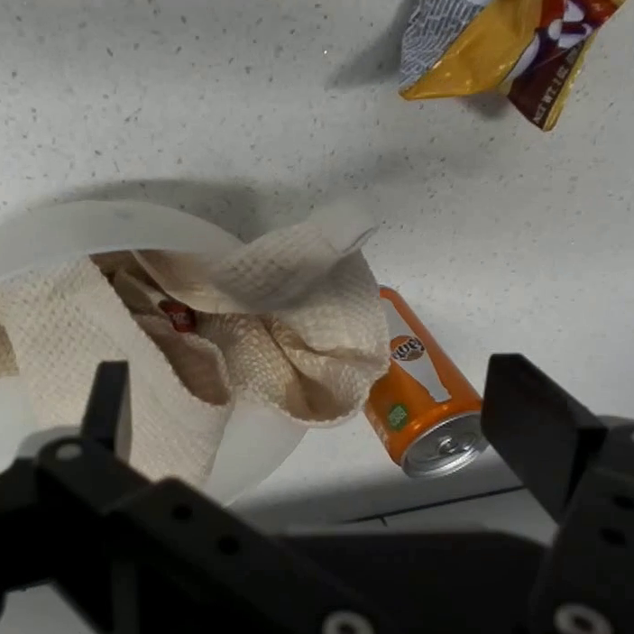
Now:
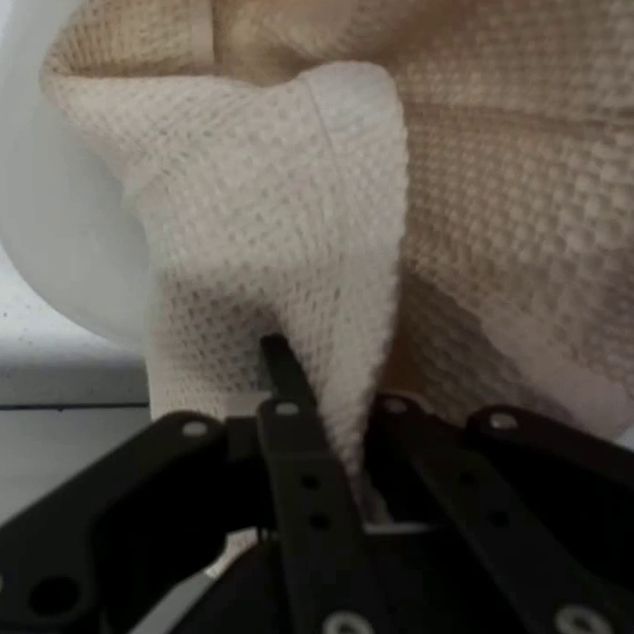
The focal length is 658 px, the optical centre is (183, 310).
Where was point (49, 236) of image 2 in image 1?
out of view
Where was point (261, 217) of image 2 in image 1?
hidden
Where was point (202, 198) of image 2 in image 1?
out of view
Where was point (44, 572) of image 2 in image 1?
on the gripper
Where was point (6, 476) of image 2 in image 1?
out of view
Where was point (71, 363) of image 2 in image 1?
hidden
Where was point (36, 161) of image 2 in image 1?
out of view
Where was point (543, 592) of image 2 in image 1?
on the gripper
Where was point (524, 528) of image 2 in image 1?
on the gripper
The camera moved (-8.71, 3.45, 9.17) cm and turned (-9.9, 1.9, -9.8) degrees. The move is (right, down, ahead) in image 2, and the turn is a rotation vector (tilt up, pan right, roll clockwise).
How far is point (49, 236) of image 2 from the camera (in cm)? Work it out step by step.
Same point in image 1: out of view, so can't triangulate
Estimated depth ~ 19.3 cm
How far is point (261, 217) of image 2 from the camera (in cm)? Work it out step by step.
Same point in image 1: hidden, so can't triangulate
Estimated depth ~ 14.8 cm
